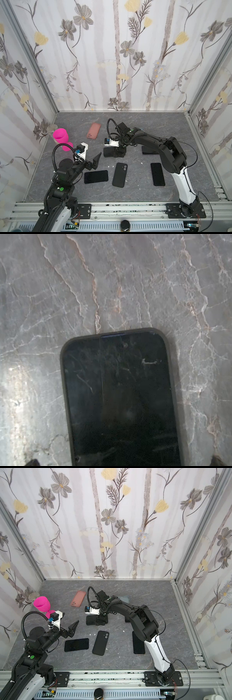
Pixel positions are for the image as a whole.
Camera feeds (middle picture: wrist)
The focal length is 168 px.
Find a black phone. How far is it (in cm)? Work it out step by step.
Pixel: (121, 411)
Edge pixels: (69, 440), (177, 426)
Span in the image = sqrt((177 - 69)^2 + (440 - 426)^2) = 109 px
True span ≈ 7.2 cm
Distance = focal length * true span / span in the image = 168 * 7.2 / 109 = 11.1 cm
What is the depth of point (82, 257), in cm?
12.7
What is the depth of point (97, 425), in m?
0.11
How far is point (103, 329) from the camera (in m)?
0.12
